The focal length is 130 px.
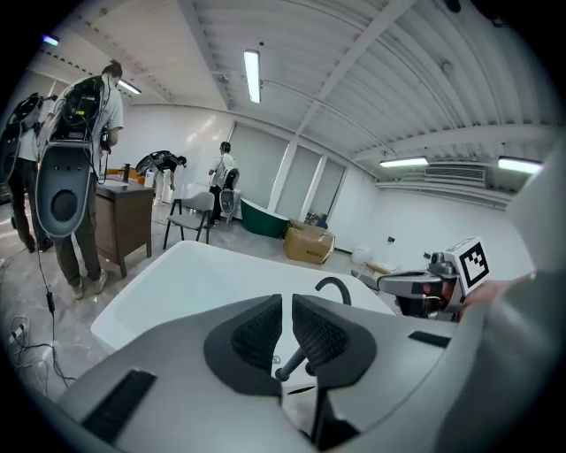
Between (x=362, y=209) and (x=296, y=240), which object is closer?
(x=296, y=240)

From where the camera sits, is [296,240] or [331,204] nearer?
[296,240]

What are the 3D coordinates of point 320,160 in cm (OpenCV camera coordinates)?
(100.4, -191.6, 349.5)

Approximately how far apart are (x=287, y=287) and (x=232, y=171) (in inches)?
88.19

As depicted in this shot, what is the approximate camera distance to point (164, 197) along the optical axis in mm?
2736

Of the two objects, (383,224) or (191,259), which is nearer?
(191,259)

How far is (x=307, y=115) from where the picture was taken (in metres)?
2.145

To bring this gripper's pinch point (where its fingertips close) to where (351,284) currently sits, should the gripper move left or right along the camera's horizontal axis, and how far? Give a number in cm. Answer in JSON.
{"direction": "right", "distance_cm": 57.4}

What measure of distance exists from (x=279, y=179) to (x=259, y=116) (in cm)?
169.0

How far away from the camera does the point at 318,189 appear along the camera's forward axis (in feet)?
12.362

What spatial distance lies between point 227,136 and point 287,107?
1.653 m

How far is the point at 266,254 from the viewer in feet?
7.640

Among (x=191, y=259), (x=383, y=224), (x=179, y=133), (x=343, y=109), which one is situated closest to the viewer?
(x=191, y=259)

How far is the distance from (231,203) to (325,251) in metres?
2.047

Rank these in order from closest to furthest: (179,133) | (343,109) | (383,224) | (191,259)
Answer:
(191,259)
(343,109)
(179,133)
(383,224)

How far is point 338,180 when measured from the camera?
3.769m

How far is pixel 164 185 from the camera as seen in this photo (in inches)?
105.34

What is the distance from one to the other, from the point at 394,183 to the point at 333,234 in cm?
233.4

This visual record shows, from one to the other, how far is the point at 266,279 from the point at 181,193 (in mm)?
3605

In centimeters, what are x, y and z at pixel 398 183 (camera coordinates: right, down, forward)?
(307.1, -121.2, 290.1)

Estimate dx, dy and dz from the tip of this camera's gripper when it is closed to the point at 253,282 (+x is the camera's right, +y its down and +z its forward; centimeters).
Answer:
(-22.2, 31.6, 74.7)

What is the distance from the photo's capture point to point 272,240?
10.131ft

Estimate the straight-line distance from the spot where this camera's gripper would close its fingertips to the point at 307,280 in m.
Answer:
0.930

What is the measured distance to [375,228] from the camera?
382.4 centimetres

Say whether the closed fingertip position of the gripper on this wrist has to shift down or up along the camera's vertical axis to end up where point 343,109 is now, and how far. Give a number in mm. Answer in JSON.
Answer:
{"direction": "up", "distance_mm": 2174}

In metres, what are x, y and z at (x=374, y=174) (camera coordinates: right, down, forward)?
(2.724, -1.632, 3.489)

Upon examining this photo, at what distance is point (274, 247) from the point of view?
2.752 meters
